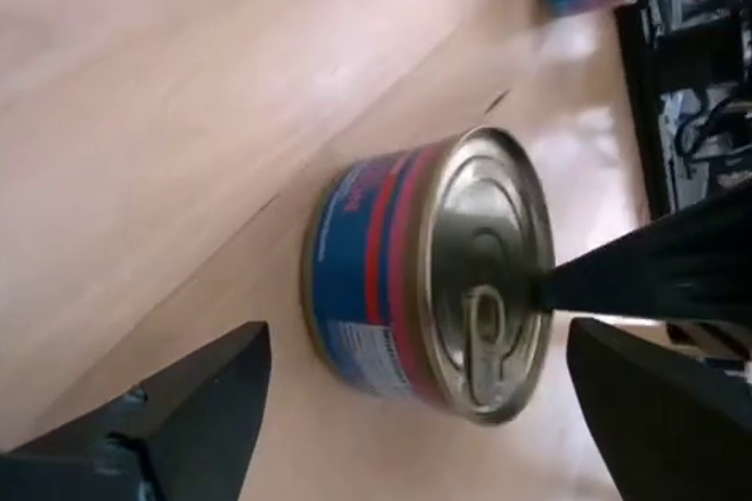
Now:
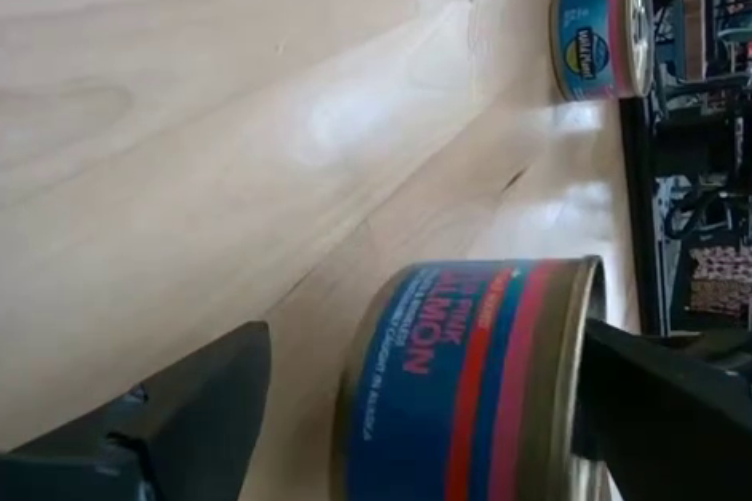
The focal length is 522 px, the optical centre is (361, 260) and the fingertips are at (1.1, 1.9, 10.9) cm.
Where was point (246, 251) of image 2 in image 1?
[201, 183]
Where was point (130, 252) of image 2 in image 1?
[74, 188]
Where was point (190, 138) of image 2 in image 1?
[126, 69]
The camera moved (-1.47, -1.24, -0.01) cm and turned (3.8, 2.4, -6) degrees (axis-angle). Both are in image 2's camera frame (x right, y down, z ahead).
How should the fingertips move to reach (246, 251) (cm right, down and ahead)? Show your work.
In image 1: (201, 183)
Lens distortion: small
With the camera's turn undone = (201, 183) rotated by (-3.8, -2.4, 6) degrees = (186, 200)
Shift in x = 186 - 246 = -60 px
Pixels from centre = 186 - 361 = -175 px
Depth = (focal length * move right - pixels from centre * move ahead) / shift = (522 * (-1.47) - (-175) * (-0.01)) / (-60) = (-767.34 - 1.75) / (-60) = -769.09 / (-60) = 12.8 cm
Right of the camera = (x - centre x) * depth / focal length = (246 - 361) * 12.8 / 522 = -2.8 cm
Down from the camera = (y - centre y) * depth / focal length = (251 - 260) * 12.8 / 522 = -0.2 cm
From the fingertips = (right, down, depth) - fingertips = (-2.8, -0.2, 12.8) - (1.1, 1.9, 10.9) = (-3.9, -2.1, 1.9) cm
Between the fingers? no
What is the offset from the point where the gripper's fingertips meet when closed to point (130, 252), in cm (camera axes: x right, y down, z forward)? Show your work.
In image 1: (74, 188)
Lens distortion: small
With the camera's turn undone = (74, 188) rotated by (-3.8, -2.4, 6) degrees = (55, 191)
Shift in x = 55 - 130 = -75 px
Pixels from centre = 55 - 361 = -306 px
Depth = (focal length * move right - pixels from centre * move ahead) / shift = (522 * (-1.47) - (-306) * (-0.01)) / (-75) = (-767.34 - 3.06) / (-75) = -770.4 / (-75) = 10.3 cm
Right of the camera = (x - centre x) * depth / focal length = (130 - 361) * 10.3 / 522 = -4.6 cm
Down from the camera = (y - centre y) * depth / focal length = (252 - 260) * 10.3 / 522 = -0.2 cm
From the fingertips = (right, down, depth) - fingertips = (-4.6, -0.2, 10.3) - (1.1, 1.9, 10.9) = (-5.7, -2.1, -0.6) cm
Between the fingers? no
